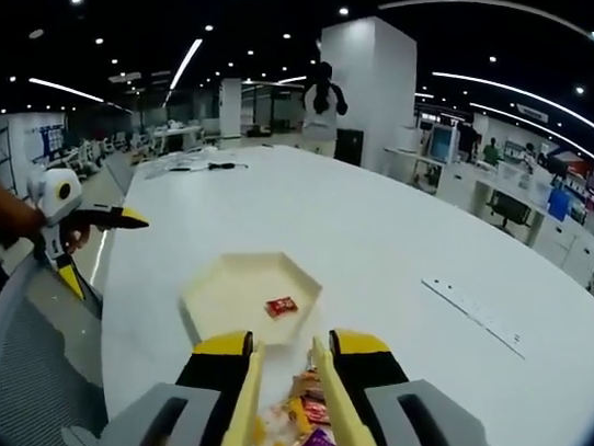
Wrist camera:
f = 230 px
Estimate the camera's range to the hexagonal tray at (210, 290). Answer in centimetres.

From the lens, the hexagonal tray at (210, 290) is about 36.1 centimetres away.

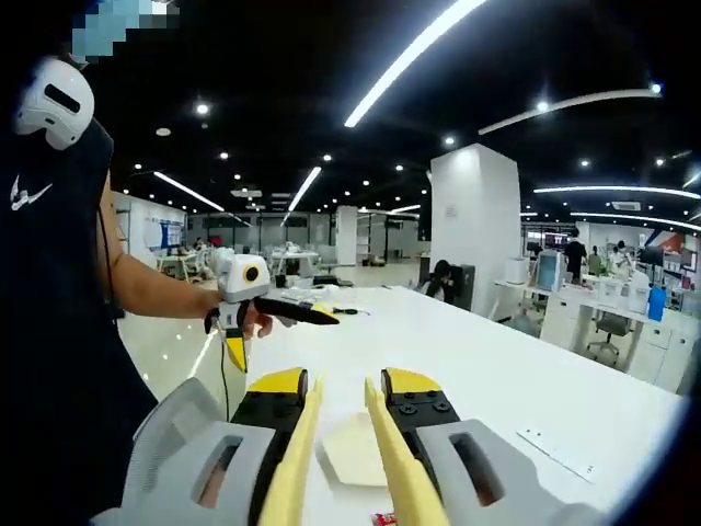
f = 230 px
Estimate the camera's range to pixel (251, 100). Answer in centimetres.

From the lens, pixel (251, 100) is about 200.6 centimetres away.

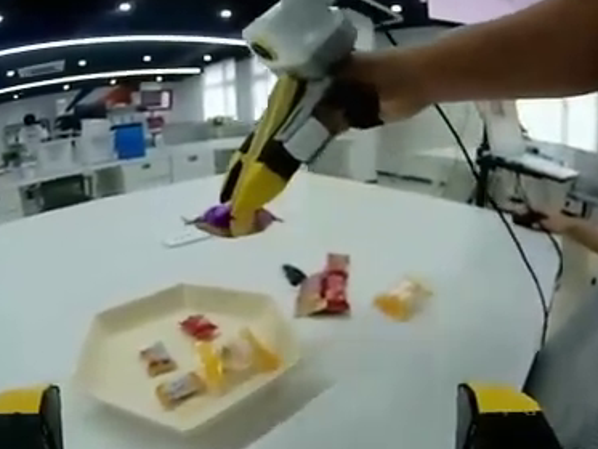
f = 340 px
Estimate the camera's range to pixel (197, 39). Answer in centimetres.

From the lens, pixel (197, 39) is about 502.5 centimetres away.

